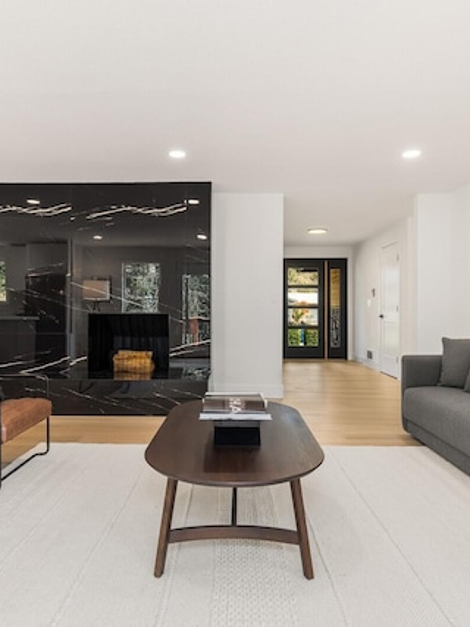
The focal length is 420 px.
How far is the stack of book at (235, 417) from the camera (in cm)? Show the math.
Endpoints: (199, 418), (271, 418)
Physical size ≈ 34.1 cm
Size in the image = 271 - 199 = 72 px
Distance from the camera = focal length * physical size / size in the image = 420 * 34.1 / 72 = 198.9 cm
